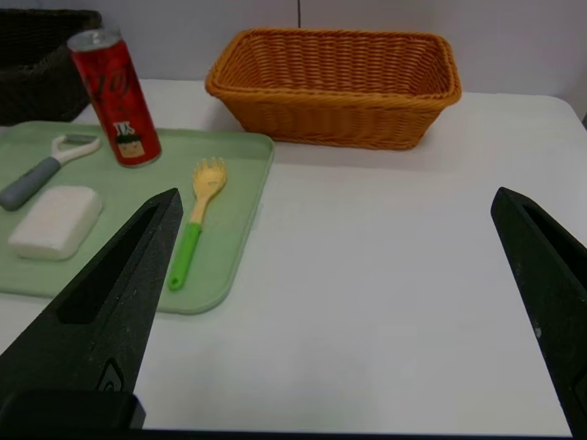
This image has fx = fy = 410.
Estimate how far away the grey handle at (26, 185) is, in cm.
47.7
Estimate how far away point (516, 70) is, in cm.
57.6
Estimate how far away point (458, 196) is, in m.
0.45
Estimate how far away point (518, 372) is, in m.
0.31
